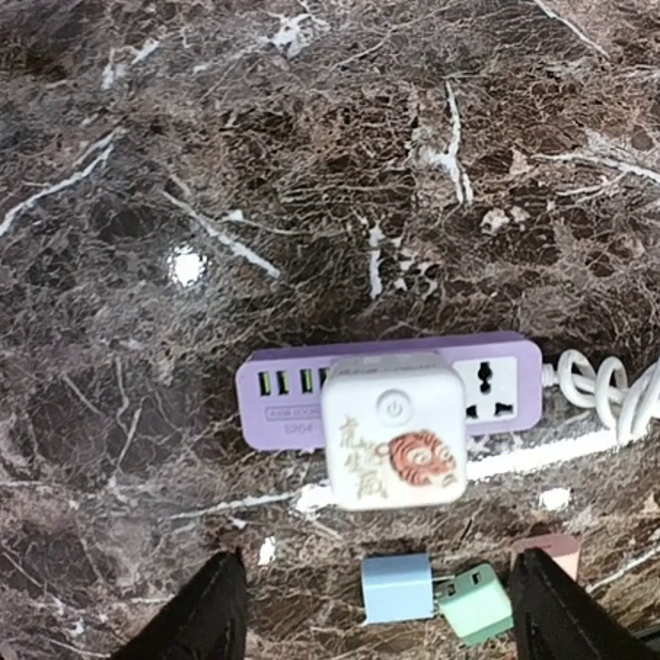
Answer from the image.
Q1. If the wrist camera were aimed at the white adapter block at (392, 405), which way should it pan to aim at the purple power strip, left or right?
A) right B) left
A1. B) left

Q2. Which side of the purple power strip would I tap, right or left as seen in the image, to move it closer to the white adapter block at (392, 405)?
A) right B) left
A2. B) left

